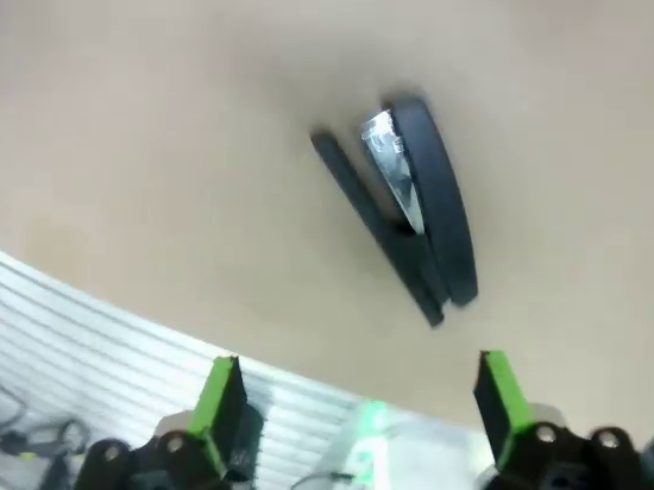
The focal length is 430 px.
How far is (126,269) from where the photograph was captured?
0.25m

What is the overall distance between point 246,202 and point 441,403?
200mm

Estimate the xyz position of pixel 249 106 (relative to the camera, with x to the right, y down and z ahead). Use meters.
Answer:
(-0.040, -0.071, 0.209)

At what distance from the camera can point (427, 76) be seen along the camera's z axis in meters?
0.20

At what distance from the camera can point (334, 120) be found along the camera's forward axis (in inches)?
8.36

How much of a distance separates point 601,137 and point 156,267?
0.919 ft

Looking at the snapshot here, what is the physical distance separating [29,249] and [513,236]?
313 millimetres

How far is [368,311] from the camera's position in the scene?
10.21 inches

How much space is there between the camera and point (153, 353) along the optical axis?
449 mm

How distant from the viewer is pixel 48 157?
0.709 feet

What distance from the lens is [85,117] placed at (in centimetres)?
20.7

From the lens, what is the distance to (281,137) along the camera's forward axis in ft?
0.71

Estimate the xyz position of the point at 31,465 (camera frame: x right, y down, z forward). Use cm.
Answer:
(-48.3, 35.4, 51.2)

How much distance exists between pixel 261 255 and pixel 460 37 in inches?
6.36

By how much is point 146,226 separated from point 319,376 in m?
0.15

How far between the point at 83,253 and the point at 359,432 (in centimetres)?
39.0

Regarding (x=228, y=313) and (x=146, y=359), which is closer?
(x=228, y=313)

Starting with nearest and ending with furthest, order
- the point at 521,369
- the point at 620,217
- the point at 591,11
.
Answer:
the point at 591,11 → the point at 620,217 → the point at 521,369

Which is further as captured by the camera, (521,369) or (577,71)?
(521,369)

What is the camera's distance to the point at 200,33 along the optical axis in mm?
192

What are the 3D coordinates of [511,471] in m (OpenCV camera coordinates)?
(0.042, 0.052, 0.082)

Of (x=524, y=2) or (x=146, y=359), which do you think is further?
(x=146, y=359)

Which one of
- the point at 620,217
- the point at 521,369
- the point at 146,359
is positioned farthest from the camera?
the point at 146,359
